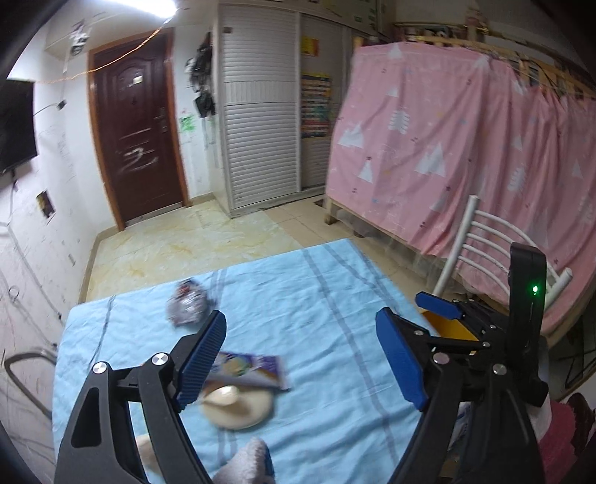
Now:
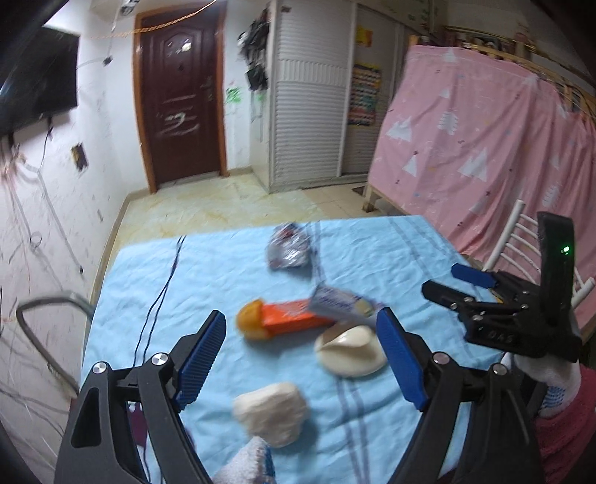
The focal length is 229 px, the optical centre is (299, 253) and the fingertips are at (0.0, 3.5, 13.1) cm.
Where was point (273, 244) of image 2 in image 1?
[171, 302]
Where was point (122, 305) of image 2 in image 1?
[72, 360]
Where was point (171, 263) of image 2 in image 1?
[103, 322]
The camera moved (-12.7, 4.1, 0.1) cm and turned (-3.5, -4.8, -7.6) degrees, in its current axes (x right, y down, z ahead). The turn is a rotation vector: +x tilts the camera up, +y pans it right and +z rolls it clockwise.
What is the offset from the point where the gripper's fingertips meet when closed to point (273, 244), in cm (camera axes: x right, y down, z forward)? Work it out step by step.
In image 1: (171, 302)
Lens distortion: too large to triangulate
Depth ≈ 29.6 cm
Right of the camera = (x - centre x) · depth / focal length = (273 - 299) · 29.6 / 229 = -3.4 cm
Down from the camera = (y - centre y) · depth / focal length = (244 - 253) · 29.6 / 229 = -1.2 cm
From the fingertips = (right, down, depth) - fingertips = (-3.4, -1.2, 29.6) - (0.0, 3.5, 13.1) = (-3.4, -4.7, 16.5) cm
Between the fingers? no
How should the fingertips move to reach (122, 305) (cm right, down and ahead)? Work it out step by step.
In image 1: (72, 360)
Lens distortion: too large to triangulate
Depth ≈ 22.7 cm
Right of the camera ≈ -23.0 cm
Down from the camera ≈ 6.6 cm
From the fingertips = (right, down, depth) - fingertips = (-23.0, 6.6, 22.7) - (0.0, 3.5, 13.1) = (-23.0, 3.1, 9.6) cm
Between the fingers? no
